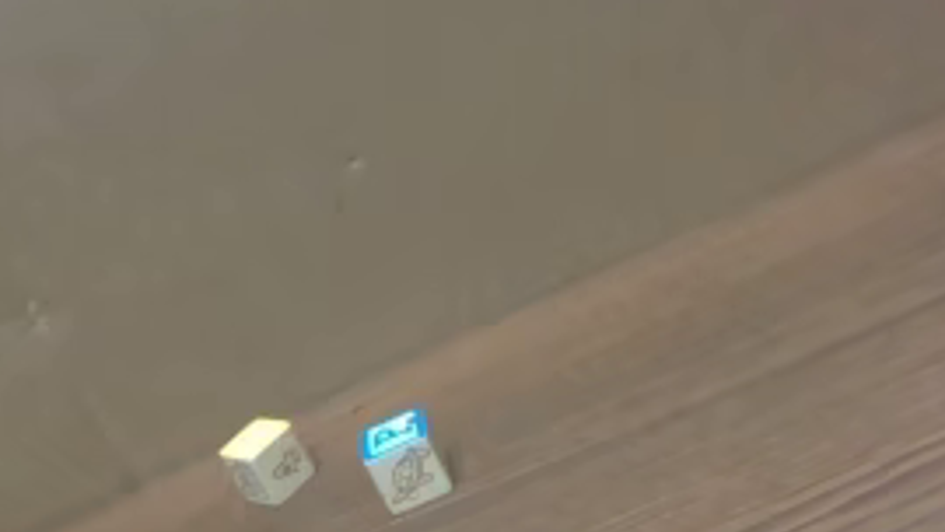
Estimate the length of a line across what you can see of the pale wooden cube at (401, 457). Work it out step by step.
Actual size ≈ 3.8 cm
Edges: (387, 422), (419, 503)
Apparent size = sqrt((419 - 387)^2 + (503 - 422)^2) = 87 px
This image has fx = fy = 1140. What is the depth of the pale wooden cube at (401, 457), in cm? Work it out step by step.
Distance from the camera = focal length * actual size / apparent size = 1140 * 3.8 / 87 = 49.8 cm
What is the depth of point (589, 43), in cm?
57.6
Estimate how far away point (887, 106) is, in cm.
59.5
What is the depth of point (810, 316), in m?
0.483
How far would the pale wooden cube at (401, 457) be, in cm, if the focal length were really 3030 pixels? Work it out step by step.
Distance from the camera = focal length * actual size / apparent size = 3030 * 3.8 / 87 = 132.3 cm
